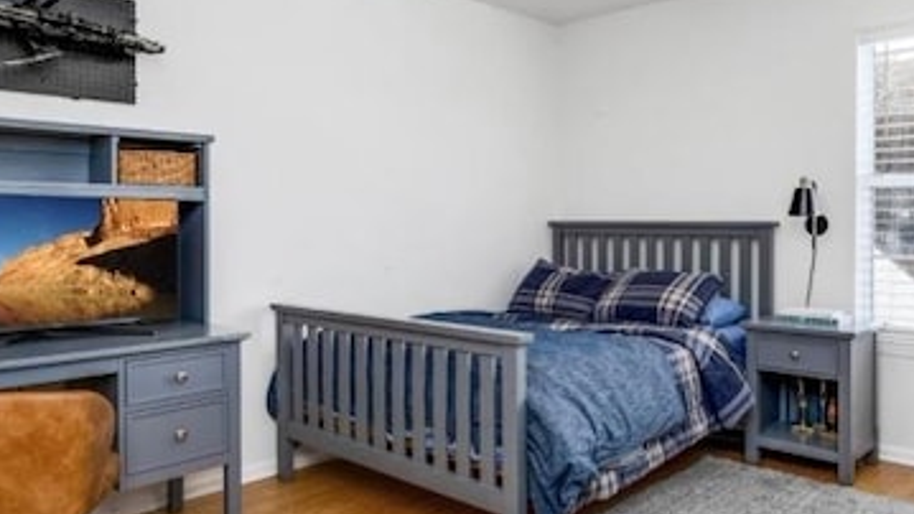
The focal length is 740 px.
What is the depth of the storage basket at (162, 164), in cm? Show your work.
Edge pixels: (117, 165), (198, 168)
Actual span ≈ 30.7 cm
Span in the image = √((198 − 117)² + (168 − 165)²) = 81 px
Distance = focal length × actual span / span in the image = 740 × 30.7 / 81 = 280.5 cm
